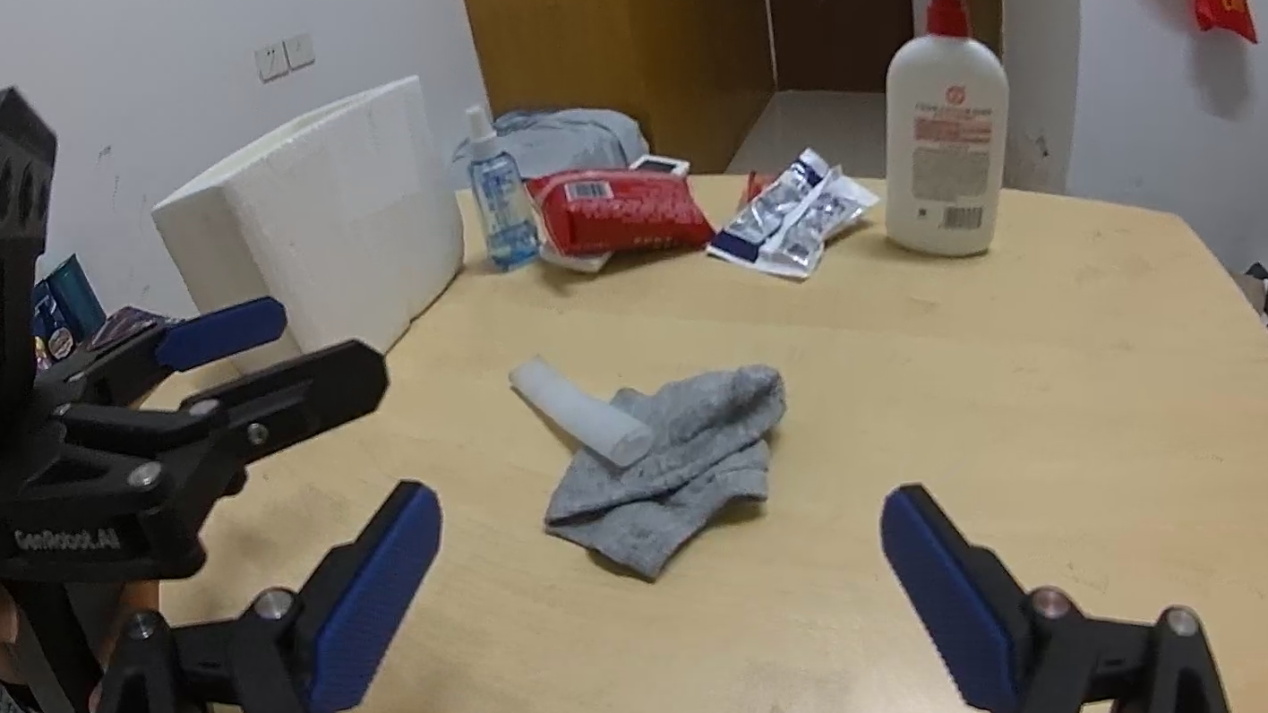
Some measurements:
**What horizontal direction, left or right, takes the white foam box located at (x=332, y=216) to the red wipes pack located at (x=595, y=212) in this picture?
[1] left
[2] right**
[2]

**Relative to the white foam box located at (x=332, y=216), how far left/right, up/down and forward/back is the grey cloth located at (x=710, y=423), using the camera's directions?
[1] left by 22.2 cm / down by 10.8 cm / back by 6.8 cm
[2] right by 22.2 cm / down by 10.8 cm / back by 6.8 cm
[3] right by 22.2 cm / up by 10.8 cm / back by 6.8 cm
[4] left by 22.2 cm / up by 10.8 cm / back by 6.8 cm**
[2]

**Does the red wipes pack located at (x=595, y=212) need to move down or up in the image so that it reaches the grey cloth located at (x=710, y=423)?
[1] up
[2] down**
[2]

**In this wrist-camera image, is the grey cloth located at (x=710, y=423) closer to the camera than the red wipes pack located at (x=595, y=212) or farther from it?
[1] closer
[2] farther**
[1]

